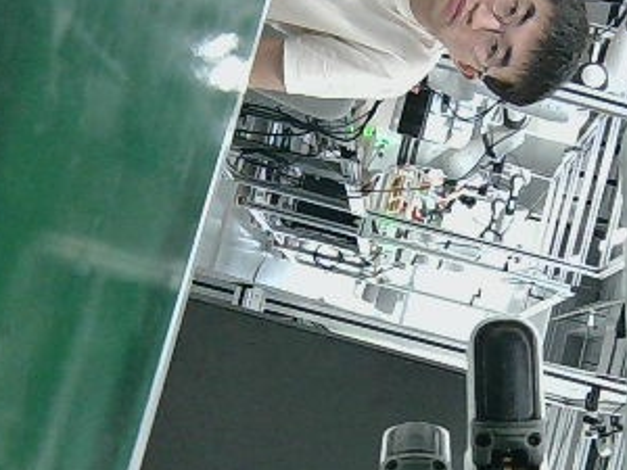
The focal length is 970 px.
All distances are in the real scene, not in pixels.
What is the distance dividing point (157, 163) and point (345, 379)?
0.387m

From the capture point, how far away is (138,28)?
154 mm

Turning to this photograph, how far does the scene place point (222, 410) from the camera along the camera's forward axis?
57.5cm

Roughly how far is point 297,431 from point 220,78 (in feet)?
1.252

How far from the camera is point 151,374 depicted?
22.6 centimetres

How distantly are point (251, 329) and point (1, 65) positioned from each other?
0.457m

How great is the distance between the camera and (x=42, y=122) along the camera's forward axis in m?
0.128

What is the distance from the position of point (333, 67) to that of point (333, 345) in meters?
1.061

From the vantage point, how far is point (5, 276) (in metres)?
0.129

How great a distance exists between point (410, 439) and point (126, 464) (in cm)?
6.6

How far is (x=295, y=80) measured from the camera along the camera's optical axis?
1.578 m

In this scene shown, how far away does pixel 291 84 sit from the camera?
1.582 m

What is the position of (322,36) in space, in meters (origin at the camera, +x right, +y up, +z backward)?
(0.018, 0.316, -1.593)

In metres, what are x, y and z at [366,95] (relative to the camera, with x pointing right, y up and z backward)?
(0.088, 0.226, -1.601)

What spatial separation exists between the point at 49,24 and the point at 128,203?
0.176 feet

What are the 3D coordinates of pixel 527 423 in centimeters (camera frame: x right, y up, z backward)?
(5.0, -4.4, -22.2)

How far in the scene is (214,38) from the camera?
19.9 centimetres

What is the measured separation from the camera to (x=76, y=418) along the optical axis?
6.93 inches
